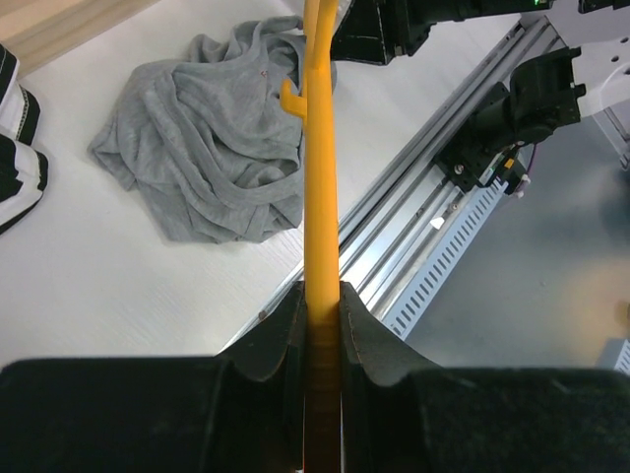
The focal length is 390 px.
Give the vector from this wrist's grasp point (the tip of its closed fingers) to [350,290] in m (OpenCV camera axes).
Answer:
(0.009, -0.001, -0.021)

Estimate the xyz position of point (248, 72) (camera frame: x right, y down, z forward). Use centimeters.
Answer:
(-6.5, -15.0, 34.8)

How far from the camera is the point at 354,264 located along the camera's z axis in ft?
1.485

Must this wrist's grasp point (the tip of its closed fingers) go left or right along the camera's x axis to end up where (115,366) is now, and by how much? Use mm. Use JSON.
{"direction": "left", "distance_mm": 19}

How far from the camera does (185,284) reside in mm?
371

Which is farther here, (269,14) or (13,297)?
(269,14)

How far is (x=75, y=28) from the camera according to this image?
33.8 centimetres

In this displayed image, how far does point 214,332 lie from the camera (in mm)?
377

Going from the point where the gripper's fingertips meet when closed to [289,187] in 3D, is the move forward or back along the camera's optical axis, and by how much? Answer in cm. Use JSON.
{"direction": "forward", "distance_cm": 20.5}

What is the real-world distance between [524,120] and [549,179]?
0.215 m

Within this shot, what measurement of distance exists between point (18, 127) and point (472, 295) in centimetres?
52.5

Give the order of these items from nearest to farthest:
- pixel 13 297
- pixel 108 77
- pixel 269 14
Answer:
pixel 13 297, pixel 108 77, pixel 269 14

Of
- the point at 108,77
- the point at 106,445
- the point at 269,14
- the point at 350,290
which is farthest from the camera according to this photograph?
the point at 269,14

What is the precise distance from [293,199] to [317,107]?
0.223 metres

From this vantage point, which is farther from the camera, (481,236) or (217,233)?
(481,236)

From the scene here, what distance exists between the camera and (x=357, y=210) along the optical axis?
1.525 feet

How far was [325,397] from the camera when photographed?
0.341 ft

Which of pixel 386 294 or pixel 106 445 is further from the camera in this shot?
pixel 386 294

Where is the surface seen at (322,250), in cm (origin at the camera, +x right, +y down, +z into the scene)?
(0.1, 0.4, 12.2)

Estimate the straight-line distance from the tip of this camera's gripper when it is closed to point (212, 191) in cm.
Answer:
20.1

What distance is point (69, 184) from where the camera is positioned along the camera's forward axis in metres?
0.341

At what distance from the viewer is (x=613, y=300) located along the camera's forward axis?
645mm

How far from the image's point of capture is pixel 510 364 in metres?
0.033

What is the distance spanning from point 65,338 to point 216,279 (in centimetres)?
13.6

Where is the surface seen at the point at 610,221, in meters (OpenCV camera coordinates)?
(0.513, -0.028, 0.671)

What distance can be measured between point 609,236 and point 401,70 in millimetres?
477

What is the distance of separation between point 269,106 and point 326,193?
251mm
